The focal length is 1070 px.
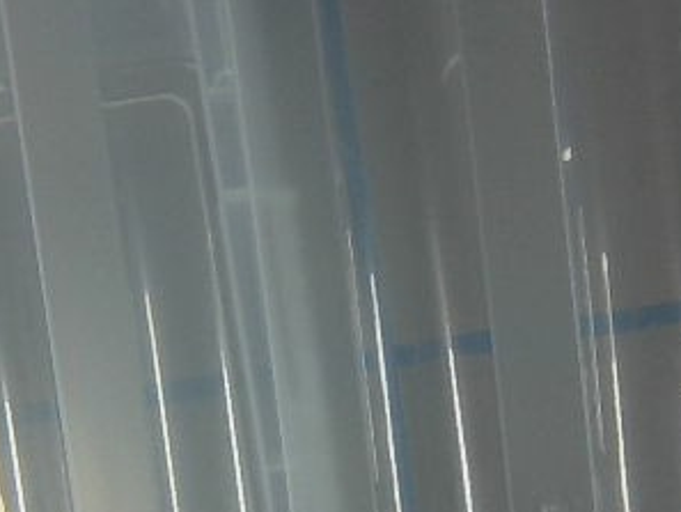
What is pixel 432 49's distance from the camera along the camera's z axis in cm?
30.2

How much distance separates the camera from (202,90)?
1.009ft

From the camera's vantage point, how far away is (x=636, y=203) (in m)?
0.298

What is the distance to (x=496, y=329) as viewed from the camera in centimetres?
30.1

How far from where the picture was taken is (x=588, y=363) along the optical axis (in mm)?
299

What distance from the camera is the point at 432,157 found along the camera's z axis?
0.303m

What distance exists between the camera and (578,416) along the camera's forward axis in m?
0.300

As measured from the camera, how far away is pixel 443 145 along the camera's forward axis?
0.302 metres

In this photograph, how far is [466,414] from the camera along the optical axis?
0.302m
